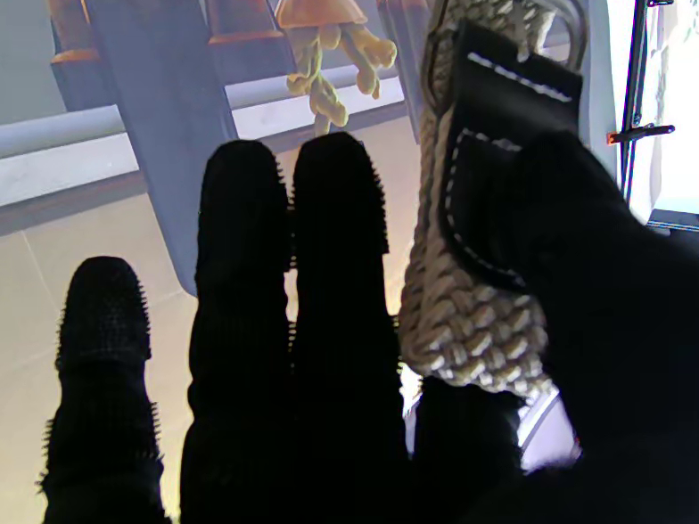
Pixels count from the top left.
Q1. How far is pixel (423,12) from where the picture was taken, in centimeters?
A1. Pixel (423,12) lies at roughly 55.5 cm from the camera.

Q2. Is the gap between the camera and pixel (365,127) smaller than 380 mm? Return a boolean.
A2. False

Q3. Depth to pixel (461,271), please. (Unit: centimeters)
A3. From the viewpoint of this photo, pixel (461,271) is 10.1 cm away.

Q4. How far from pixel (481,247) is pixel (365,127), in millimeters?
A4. Pixel (481,247) lies at a distance from pixel (365,127) of about 423 mm.

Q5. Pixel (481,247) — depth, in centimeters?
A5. The distance from the camera to pixel (481,247) is 10.0 cm.

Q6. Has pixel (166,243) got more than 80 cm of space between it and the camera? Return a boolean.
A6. False

